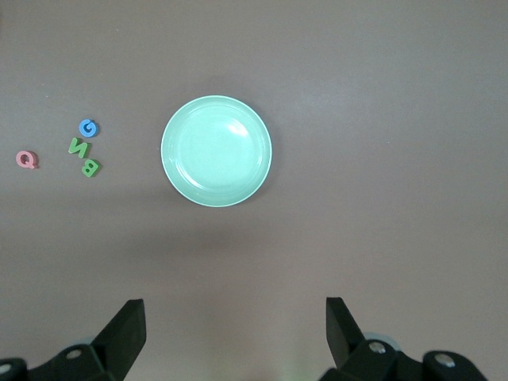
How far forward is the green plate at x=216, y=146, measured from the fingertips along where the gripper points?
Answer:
~41.8 centimeters
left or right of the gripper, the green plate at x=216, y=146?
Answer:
left
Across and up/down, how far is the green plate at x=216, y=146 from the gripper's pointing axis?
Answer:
left 5.8 centimeters, then up 9.6 centimeters
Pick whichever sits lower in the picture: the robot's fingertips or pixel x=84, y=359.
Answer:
pixel x=84, y=359
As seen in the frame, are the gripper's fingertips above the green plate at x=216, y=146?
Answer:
no
